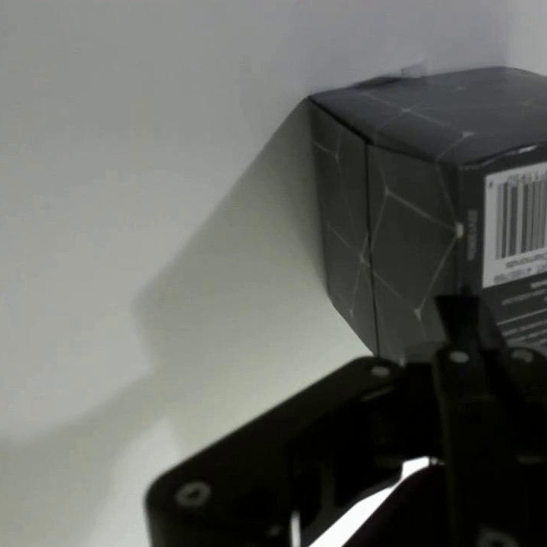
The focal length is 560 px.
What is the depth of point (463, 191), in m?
0.157
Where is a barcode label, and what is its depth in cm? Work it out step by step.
Pixel: (539, 194)
Opposite edges: (539, 273), (541, 163)
Size in the image = sqrt((541 - 539)^2 + (273 - 163)^2) = 110 px
Real size: about 3.5 cm
Distance from the camera = focal length * real size / size in the image = 560 * 3.5 / 110 = 17.8 cm
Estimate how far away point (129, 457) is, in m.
0.297
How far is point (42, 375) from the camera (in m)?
0.262
